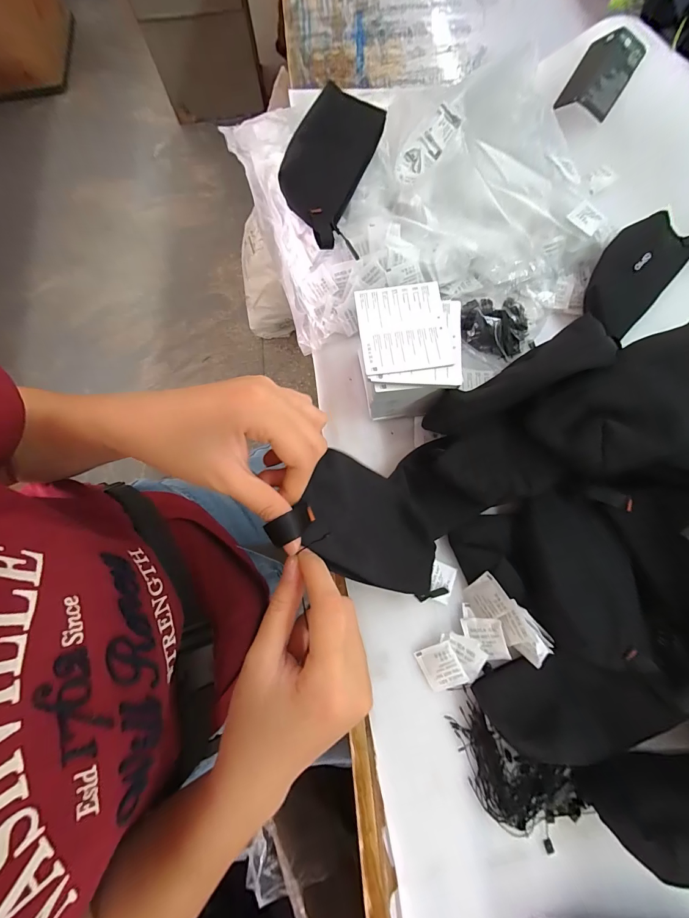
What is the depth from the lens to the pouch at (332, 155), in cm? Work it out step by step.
Edges: (379, 107), (319, 248)
Actual size across the view ≈ 18.7 cm
Apparent size = √((379 - 319)² + (248 - 107)²) = 153 px
Focal length ≈ 350 px
Depth = focal length · actual size / apparent size = 350 · 18.7 / 153 = 42.8 cm
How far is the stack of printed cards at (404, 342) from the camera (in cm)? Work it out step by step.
Edges: (409, 284), (408, 417)
Actual size across the view ≈ 15.2 cm
Apparent size = √((409 - 408)² + (417 - 284)²) = 133 px
Depth = focal length · actual size / apparent size = 350 · 15.2 / 133 = 40.0 cm
